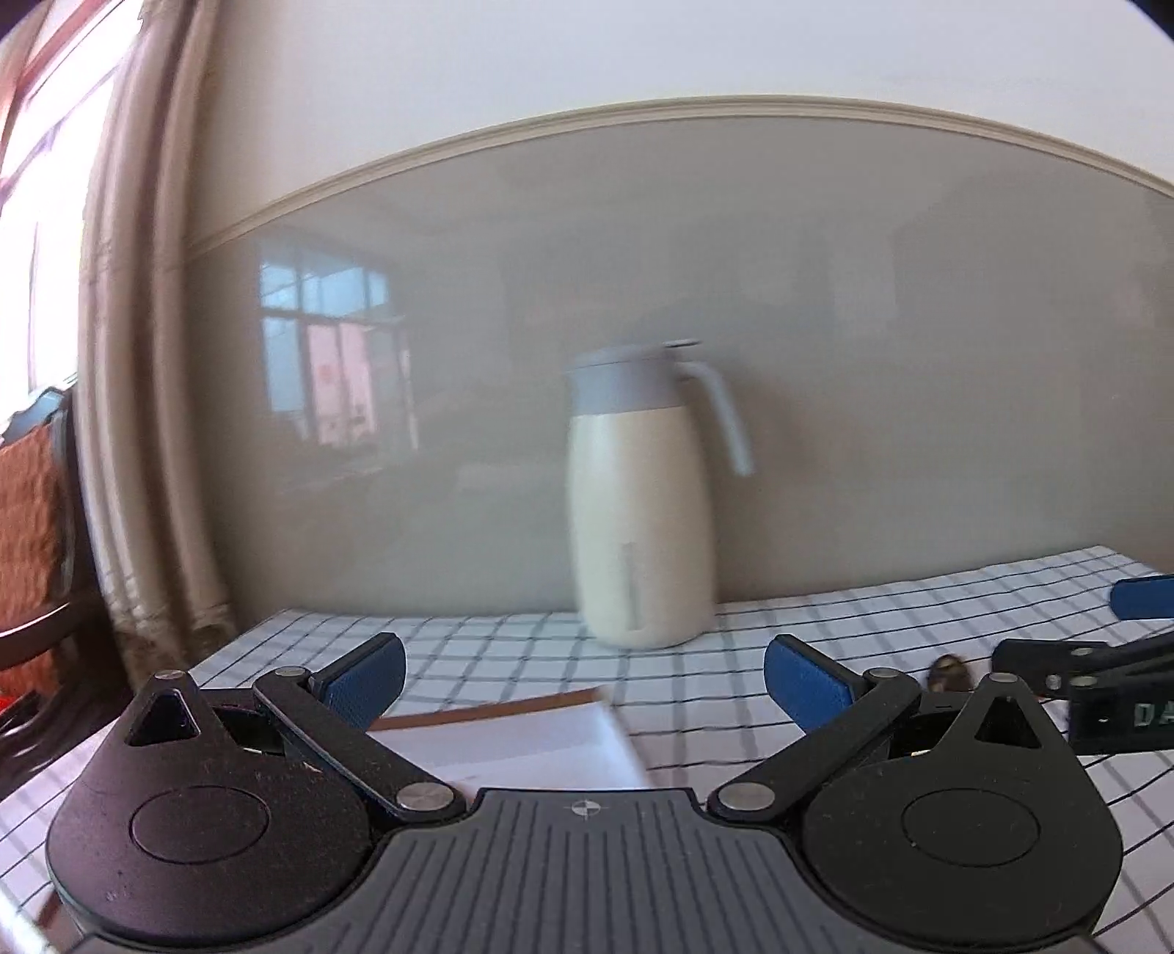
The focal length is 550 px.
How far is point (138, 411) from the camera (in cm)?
54.8
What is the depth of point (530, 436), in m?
0.592
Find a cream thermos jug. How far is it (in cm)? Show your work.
Pixel: (637, 498)
Endpoints: (660, 345), (660, 646)
Size in pixels = 646 - 345 = 301 px
True size ≈ 27.1 cm
Distance = focal length * true size / size in pixels = 550 * 27.1 / 301 = 49.5 cm
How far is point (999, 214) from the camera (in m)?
0.456
